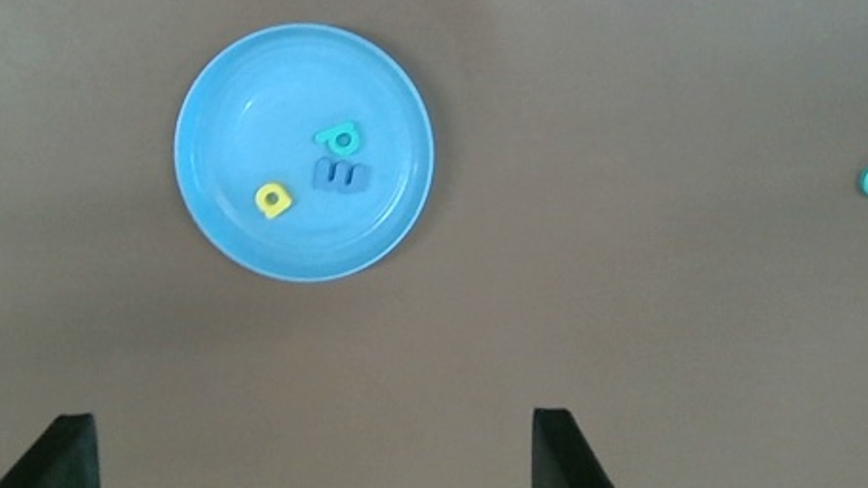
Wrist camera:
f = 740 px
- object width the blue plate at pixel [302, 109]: 7.8 inches.
